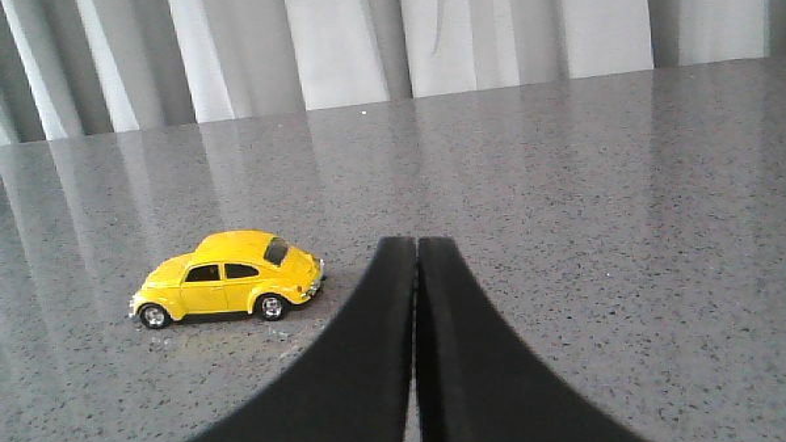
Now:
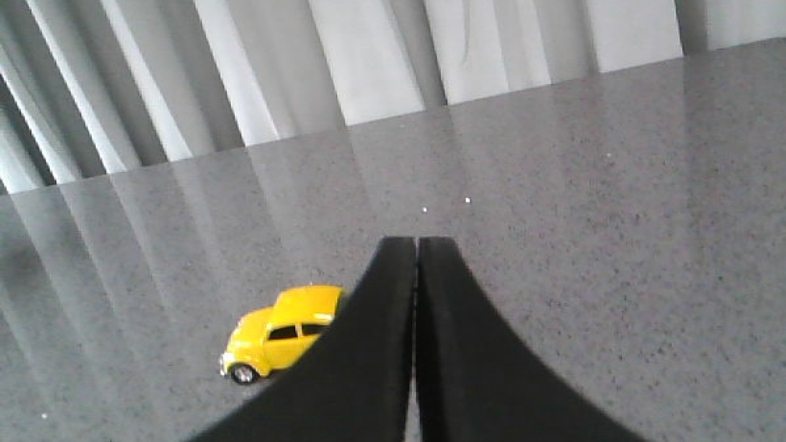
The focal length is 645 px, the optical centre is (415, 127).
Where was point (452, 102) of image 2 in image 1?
[417, 95]
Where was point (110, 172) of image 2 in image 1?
[50, 138]
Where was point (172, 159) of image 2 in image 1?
[118, 130]
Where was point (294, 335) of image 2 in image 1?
[216, 276]
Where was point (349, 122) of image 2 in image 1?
[310, 107]
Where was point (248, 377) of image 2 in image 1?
[159, 321]
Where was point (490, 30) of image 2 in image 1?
[462, 25]
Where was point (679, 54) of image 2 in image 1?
[649, 66]
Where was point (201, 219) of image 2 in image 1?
[137, 183]
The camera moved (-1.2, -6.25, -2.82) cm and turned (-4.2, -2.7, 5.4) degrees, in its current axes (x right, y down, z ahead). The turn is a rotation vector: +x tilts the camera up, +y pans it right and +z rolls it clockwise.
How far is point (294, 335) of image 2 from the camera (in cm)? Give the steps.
Same point in image 1: (216, 276)
Lens distortion: small
Without the rotation = (216, 276) rotated by (4.2, 2.7, -5.4) degrees = (264, 241)
Disparity in y = 241 - 335 = -94 px
Pixels from centre = 241 - 127 = 114 px
Depth = (focal length × move down - pixels from centre × move ahead) / disparity = (645 × (-6.25) - 114 × (-2.82)) / (-94) = (-4031.25 - (-321.48)) / (-94) = -3709.77 / (-94) = 39.5 cm
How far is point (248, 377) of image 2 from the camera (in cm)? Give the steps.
Same point in image 1: (159, 321)
Lens distortion: small
Without the rotation = (159, 321) rotated by (4.2, 2.7, -5.4) degrees = (215, 289)
Disparity in y = 289 - 377 = -88 px
Pixels from centre = 289 - 127 = 162 px
Depth = (focal length × move down - pixels from centre × move ahead) / disparity = (645 × (-6.25) - 162 × (-2.82)) / (-88) = (-4031.25 - (-456.84)) / (-88) = -3574.41 / (-88) = 40.6 cm
